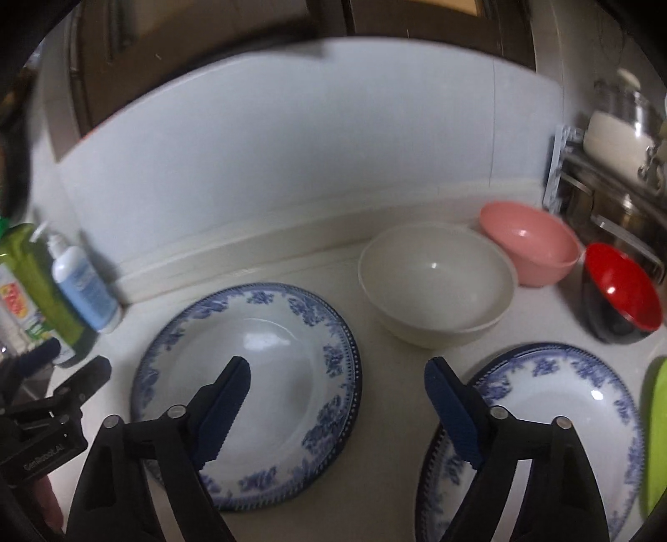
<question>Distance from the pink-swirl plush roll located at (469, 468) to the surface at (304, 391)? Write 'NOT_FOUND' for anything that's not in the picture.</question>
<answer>NOT_FOUND</answer>
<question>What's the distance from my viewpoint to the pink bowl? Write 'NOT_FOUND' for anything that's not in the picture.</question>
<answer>24.5 cm</answer>
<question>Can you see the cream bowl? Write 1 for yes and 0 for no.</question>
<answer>1</answer>
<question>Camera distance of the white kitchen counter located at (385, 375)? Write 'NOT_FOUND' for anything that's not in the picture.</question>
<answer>18.4 cm</answer>
